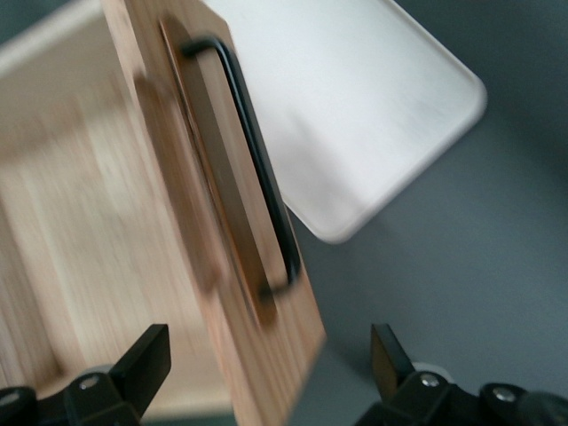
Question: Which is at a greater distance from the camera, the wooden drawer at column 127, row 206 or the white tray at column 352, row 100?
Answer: white tray

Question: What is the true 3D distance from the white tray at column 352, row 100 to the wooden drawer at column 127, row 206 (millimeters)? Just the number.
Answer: 293

